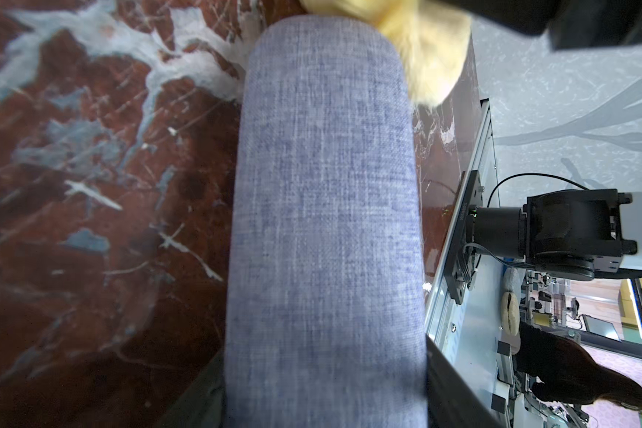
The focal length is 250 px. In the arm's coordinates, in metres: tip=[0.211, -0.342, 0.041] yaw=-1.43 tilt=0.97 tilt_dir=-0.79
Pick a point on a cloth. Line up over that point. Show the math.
Cloth: pixel (325, 362)
Going straight down, the gripper lands at: (280, 324)
Offset right in the picture ≈ -0.024 m (measured in the arm's xy plane; from this camera angle, the point appears right of the landing spot)
Offset up in the picture ≈ 0.010 m (measured in the arm's xy plane; from this camera angle, the point appears below the landing spot)
Picture right, in the arm's axes = (cos(yaw), sin(yaw)) = (cos(-1.43), sin(-1.43)) = (0.140, -0.990)
Picture up, in the arm's axes = (-sin(yaw), cos(yaw)) = (0.990, 0.140)
Move = offset right × picture right + offset up × picture up = -0.024 × (0.140, -0.990) + 0.010 × (0.990, 0.140) = (0.007, 0.025) m
Goal = tip + move = (0.211, -0.342) + (0.007, 0.025) = (0.218, -0.317) m
Length of the move = √(0.007² + 0.025²) = 0.026 m
Already lined up (within 0.02 m)? 0.026 ≥ 0.02, so no
